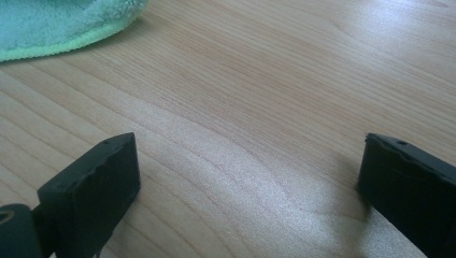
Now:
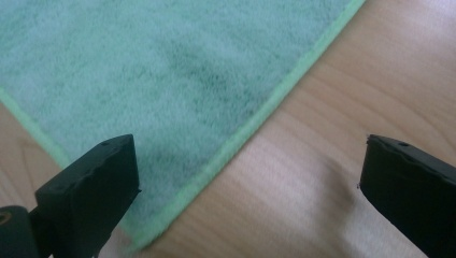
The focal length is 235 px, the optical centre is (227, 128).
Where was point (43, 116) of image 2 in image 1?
out of view
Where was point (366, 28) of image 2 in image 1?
[208, 59]
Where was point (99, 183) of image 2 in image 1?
on the gripper
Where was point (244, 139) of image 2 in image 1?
hidden
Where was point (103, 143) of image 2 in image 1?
on the gripper
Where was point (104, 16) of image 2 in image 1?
out of view
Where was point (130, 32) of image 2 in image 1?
out of view
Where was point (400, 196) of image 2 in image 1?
on the gripper
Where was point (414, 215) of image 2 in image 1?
on the gripper
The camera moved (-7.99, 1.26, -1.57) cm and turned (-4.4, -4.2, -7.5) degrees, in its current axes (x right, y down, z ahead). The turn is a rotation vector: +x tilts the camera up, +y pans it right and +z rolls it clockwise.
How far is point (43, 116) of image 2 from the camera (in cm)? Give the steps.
In image 1: out of view, so can't triangulate
Estimated depth ≈ 12.0 cm
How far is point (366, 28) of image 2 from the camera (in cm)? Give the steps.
In image 1: (208, 59)
Lens distortion: small
Without the rotation = (208, 59) rotated by (4.4, 4.2, 7.5) degrees = (236, 38)
Shift in x = 236 - 366 = -130 px
Pixels from centre = 236 - 227 = 9 px
Depth = (focal length * move right - pixels from centre * move ahead) / shift = (235 * (-7.99) - 9 * (-1.57)) / (-130) = (-1877.65 - (-14.13)) / (-130) = -1863.52 / (-130) = 14.3 cm
